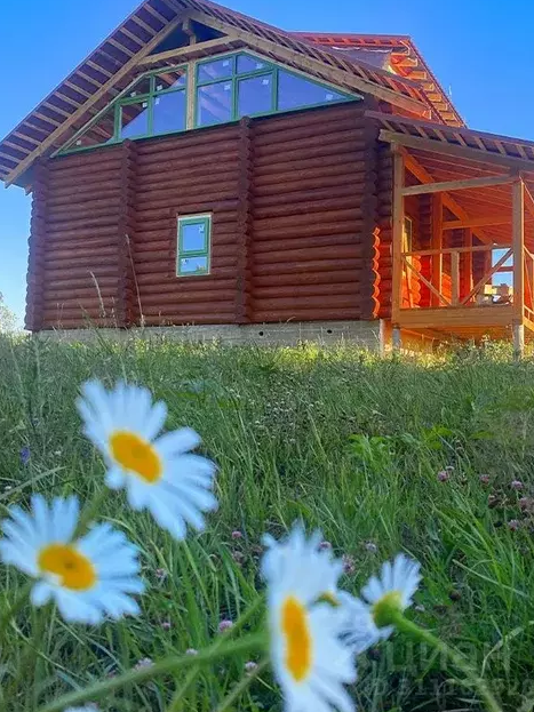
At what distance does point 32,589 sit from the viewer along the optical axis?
416 millimetres

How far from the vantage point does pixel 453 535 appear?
1876mm

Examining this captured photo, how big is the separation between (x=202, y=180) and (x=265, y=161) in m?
1.42

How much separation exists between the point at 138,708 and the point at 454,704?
0.63m

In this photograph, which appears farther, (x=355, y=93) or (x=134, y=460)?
(x=355, y=93)

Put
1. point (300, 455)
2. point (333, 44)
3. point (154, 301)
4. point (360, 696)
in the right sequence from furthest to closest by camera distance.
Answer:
point (333, 44) > point (154, 301) > point (300, 455) > point (360, 696)

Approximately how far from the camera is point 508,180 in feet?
33.1

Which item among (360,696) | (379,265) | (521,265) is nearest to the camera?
(360,696)

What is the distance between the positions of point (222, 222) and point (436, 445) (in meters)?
11.5

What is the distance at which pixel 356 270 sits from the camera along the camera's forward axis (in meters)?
12.3

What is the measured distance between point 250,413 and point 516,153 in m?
8.18

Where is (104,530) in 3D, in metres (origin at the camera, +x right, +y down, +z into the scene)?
(-0.11, 0.12, 0.48)

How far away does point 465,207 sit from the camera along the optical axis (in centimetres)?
1485

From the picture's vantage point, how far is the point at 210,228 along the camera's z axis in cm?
1398

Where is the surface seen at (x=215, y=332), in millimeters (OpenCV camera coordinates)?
(-993, -466, 13448)

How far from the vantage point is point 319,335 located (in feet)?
40.4

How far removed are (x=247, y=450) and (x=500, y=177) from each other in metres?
8.89

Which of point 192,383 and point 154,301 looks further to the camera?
point 154,301

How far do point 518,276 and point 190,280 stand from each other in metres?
6.51

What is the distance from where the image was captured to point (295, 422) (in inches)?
124

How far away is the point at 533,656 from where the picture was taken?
4.75 feet

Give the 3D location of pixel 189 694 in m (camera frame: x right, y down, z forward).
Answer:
(-0.12, 0.53, 1.11)

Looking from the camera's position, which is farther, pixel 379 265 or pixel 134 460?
pixel 379 265
